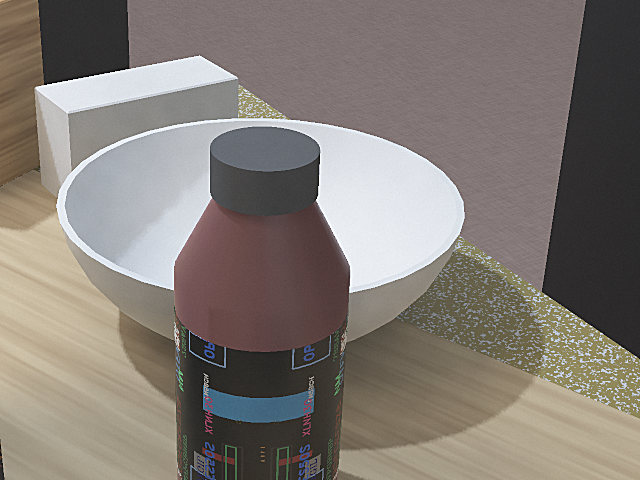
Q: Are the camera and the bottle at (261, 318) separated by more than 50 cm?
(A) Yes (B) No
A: (B) No
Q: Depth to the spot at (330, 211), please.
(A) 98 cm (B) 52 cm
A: (B) 52 cm
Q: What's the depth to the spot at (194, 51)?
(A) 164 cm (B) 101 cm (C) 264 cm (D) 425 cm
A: (C) 264 cm
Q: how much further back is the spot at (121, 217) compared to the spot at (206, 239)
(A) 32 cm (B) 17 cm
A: (B) 17 cm
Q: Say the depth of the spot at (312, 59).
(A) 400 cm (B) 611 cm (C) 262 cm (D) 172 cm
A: (C) 262 cm
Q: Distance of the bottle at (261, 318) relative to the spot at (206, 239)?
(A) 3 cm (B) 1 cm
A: (A) 3 cm
